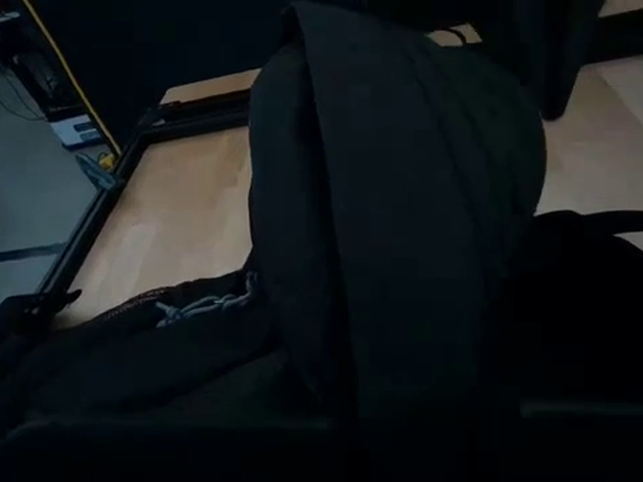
Report the depth value at the point at [90, 130]. A rough figure will do.
=> 2.7 m
Report the depth value at the point at [81, 186]. A rough figure will do.
=> 2.4 m
Report the depth value at the point at [568, 36]. A rough figure will do.
=> 0.2 m
Report the depth value at the point at [223, 237]. A rough figure will do.
=> 0.5 m
Report the depth value at the point at [117, 40]. A rough figure will do.
=> 1.3 m
Report the depth value at the point at [46, 35]. A rough figure will do.
=> 1.3 m
Could you work out the distance between the point at [46, 35] and the point at [225, 24]? A rough figure will do.
=> 0.6 m
